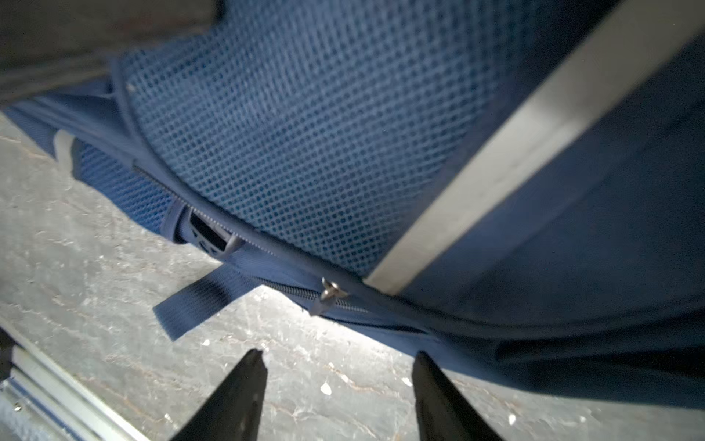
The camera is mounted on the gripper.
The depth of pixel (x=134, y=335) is eight inches.
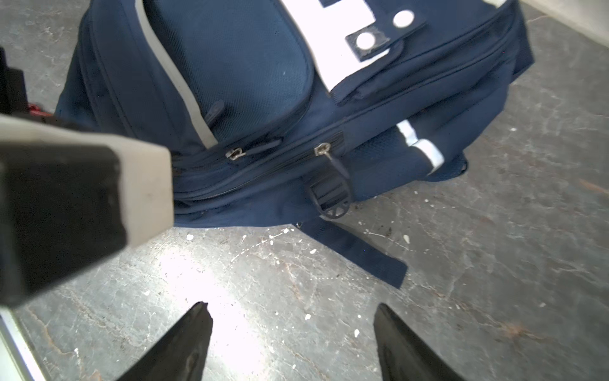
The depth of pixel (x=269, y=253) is nine inches.
